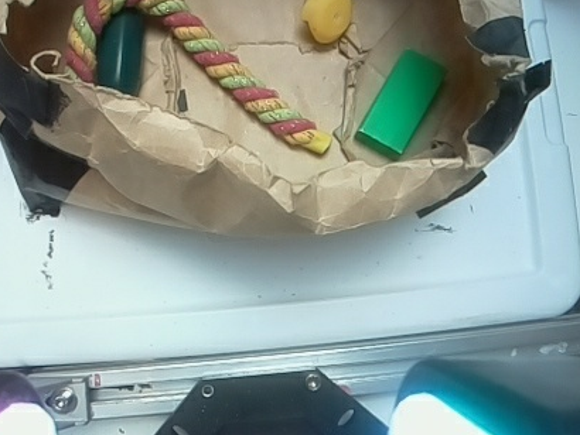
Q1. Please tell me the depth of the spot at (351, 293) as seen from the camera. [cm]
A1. About 29.0 centimetres from the camera.

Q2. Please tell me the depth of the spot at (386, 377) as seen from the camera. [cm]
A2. About 28.8 centimetres from the camera.

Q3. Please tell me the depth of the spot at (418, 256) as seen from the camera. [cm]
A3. About 29.9 centimetres from the camera.

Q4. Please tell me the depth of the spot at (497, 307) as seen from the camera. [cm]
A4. About 30.3 centimetres from the camera.

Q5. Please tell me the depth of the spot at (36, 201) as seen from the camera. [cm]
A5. About 26.2 centimetres from the camera.

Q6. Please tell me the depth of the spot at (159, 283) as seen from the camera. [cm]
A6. About 27.2 centimetres from the camera.

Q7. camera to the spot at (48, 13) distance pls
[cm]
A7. The depth is 27.6 centimetres.

